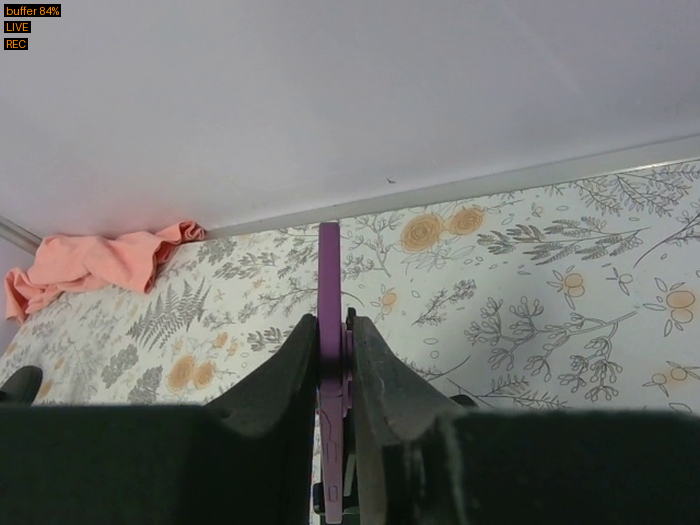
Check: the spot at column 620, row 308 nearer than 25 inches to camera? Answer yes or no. yes
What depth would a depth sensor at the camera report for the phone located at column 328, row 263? 6.2 inches
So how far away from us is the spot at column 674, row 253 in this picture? 10.9 inches
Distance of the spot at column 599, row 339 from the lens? 10.8 inches
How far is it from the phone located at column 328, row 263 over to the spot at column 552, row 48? 9.5 inches
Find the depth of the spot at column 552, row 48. 11.9 inches
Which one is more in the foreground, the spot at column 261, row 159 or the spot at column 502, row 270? the spot at column 502, row 270
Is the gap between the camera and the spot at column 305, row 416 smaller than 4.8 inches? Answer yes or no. yes
